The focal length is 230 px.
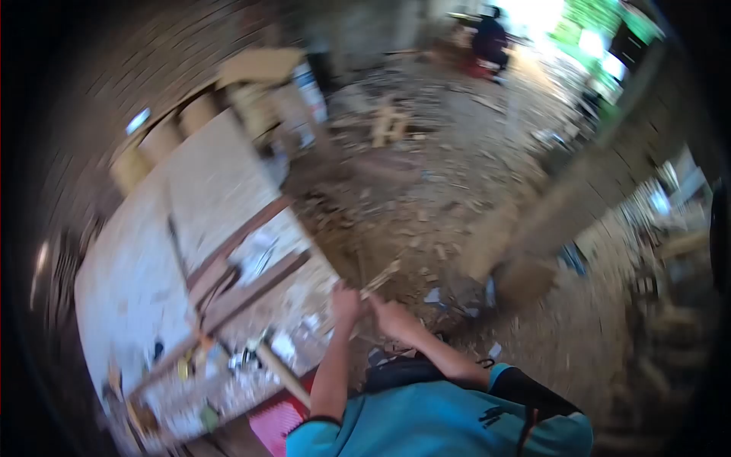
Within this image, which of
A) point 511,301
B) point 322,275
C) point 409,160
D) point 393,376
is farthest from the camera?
point 409,160

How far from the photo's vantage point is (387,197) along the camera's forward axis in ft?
5.43

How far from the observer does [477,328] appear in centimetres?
125.7

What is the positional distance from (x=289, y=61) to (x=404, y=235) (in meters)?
1.66

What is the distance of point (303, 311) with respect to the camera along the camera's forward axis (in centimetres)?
58.7

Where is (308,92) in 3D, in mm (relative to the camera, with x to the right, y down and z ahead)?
(-533, -1236, 1692)

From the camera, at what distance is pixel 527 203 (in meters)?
1.30

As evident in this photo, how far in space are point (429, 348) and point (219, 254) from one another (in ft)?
2.20

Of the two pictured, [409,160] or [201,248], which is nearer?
[201,248]

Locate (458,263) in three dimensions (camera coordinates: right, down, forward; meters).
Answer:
(0.550, 0.174, 1.384)

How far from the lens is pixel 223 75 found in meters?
1.30

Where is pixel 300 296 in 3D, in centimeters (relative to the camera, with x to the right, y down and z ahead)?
(-18.6, 16.2, 59.9)

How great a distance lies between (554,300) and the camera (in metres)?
1.28

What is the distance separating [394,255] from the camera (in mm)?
1417

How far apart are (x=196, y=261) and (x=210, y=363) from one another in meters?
0.35

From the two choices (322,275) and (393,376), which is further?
(322,275)

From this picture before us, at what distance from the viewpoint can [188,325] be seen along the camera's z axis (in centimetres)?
53.4

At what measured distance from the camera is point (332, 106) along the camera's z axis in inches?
84.52

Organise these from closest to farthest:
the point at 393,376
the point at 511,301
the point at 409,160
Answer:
1. the point at 393,376
2. the point at 511,301
3. the point at 409,160

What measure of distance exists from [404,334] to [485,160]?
6.217ft

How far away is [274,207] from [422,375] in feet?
2.08

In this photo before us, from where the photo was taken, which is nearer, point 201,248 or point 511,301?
point 201,248

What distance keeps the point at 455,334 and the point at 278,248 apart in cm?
114.3
